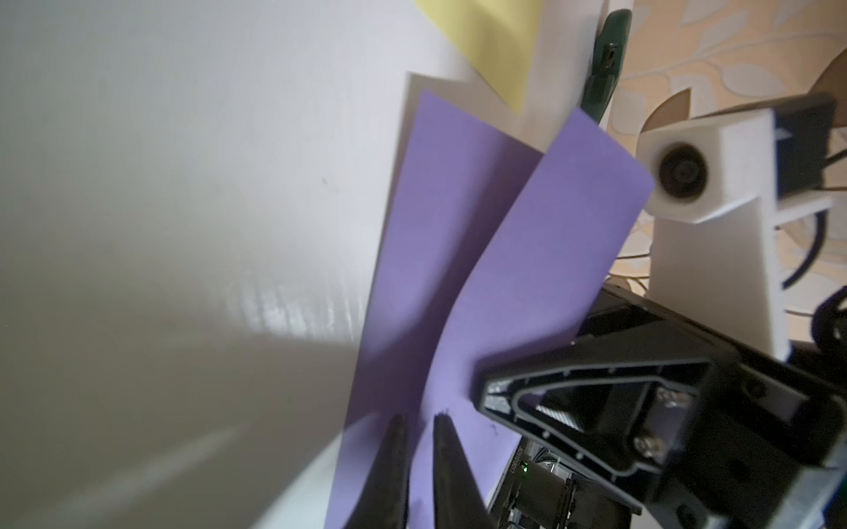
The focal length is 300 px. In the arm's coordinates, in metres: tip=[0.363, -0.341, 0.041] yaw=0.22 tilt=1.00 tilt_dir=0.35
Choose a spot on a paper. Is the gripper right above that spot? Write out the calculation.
Paper: pixel (554, 234)
Spot straight below the gripper: (378, 405)
Gap right in the image ≈ 0.042 m
Gap up in the image ≈ 0.054 m
Image right, in the arm's axes = (cos(yaw), sin(yaw)) = (cos(0.22), sin(0.22)) = (0.976, 0.218)
Image up, in the arm's axes = (-sin(yaw), cos(yaw)) = (-0.218, 0.976)
Move = gap right × image right + gap up × image up = 0.042 × (0.976, 0.218) + 0.054 × (-0.218, 0.976) = (0.029, 0.062) m
Target = tip + move = (0.363, -0.341) + (0.029, 0.062) = (0.392, -0.279) m
Distance to move = √(0.029² + 0.062²) = 0.068 m
Lined up (within 0.02 m)? 0.068 ≥ 0.02, so no
